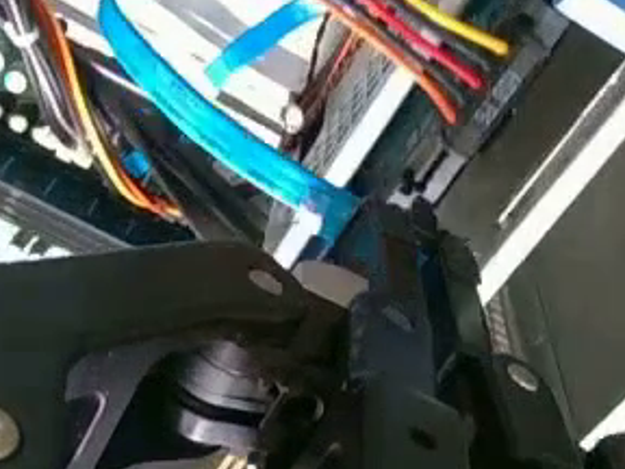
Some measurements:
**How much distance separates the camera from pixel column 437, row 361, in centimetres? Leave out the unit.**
12.8

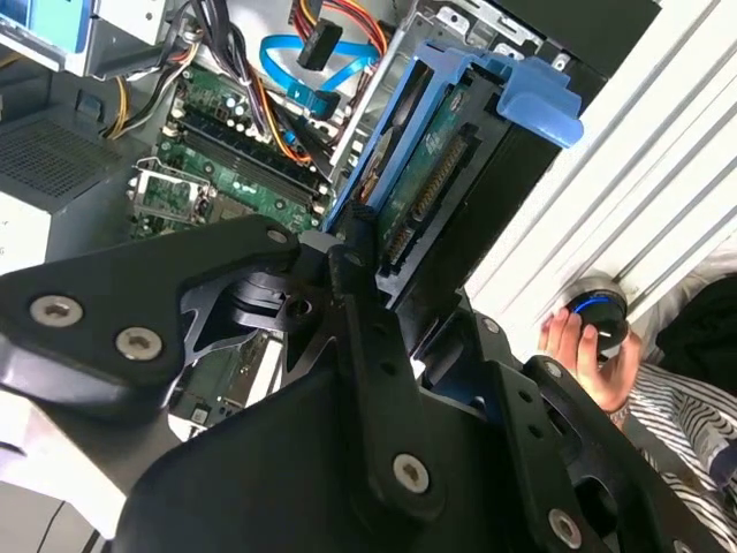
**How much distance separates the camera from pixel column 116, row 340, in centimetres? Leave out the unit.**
6.5

